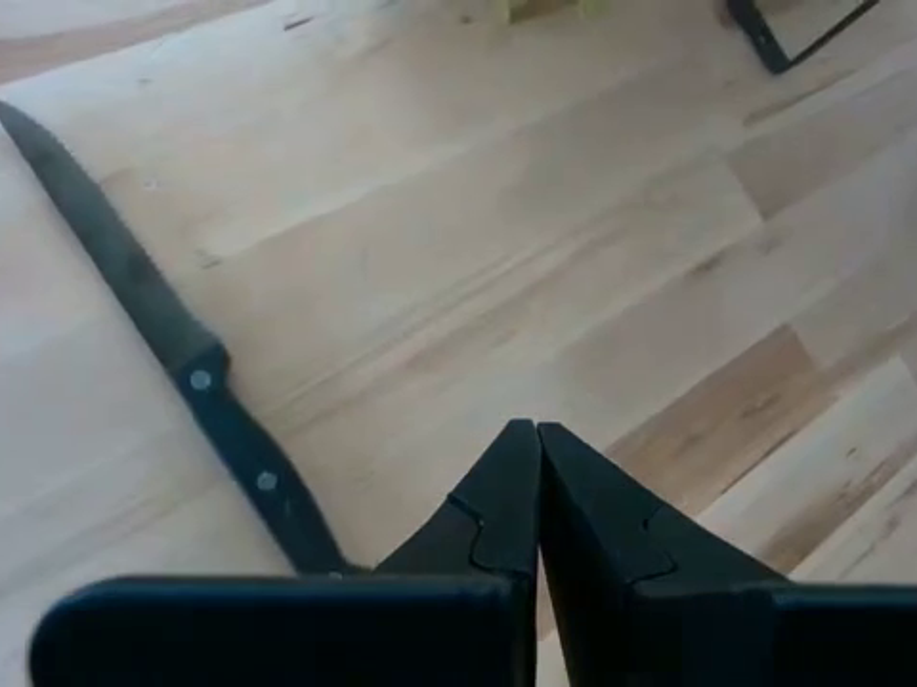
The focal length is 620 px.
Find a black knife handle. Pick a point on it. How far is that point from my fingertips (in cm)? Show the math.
Where the fingertips would meet: pixel (529, 456), depth ≈ 11.0 cm
Black knife handle: pixel (249, 451), depth ≈ 20.1 cm
Forward = object depth - fingertip depth = 20.1 - 11.0 = 9.1 cm
Right of the fingertips ≈ -8.3 cm
Down from the fingertips ≈ 1.4 cm
Straight-line distance = √(forward² + right² + down²) = √(9.1² + (-8.3)² + 1.4²) = 12.4 cm
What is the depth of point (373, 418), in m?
0.223
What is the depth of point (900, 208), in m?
0.321
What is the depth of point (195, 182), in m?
0.220
